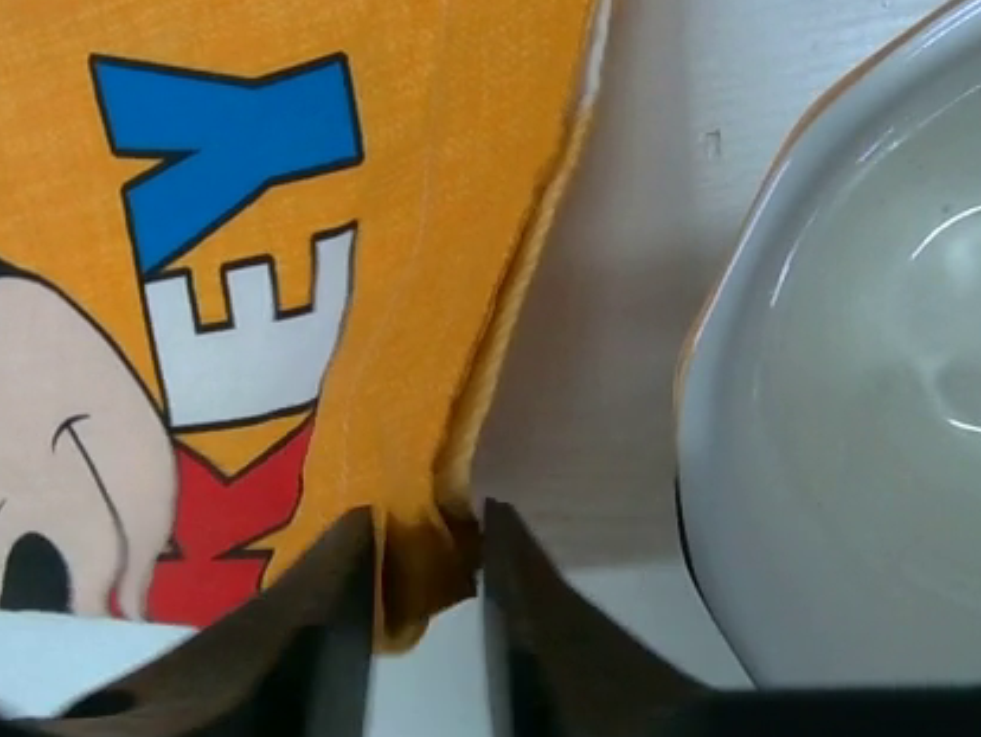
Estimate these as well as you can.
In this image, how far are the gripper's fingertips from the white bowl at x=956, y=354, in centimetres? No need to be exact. 10 cm
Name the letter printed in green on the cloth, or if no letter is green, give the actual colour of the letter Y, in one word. Blue
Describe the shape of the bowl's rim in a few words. Rounded with gently wavy edges
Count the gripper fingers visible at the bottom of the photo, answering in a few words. Two gripper fingers
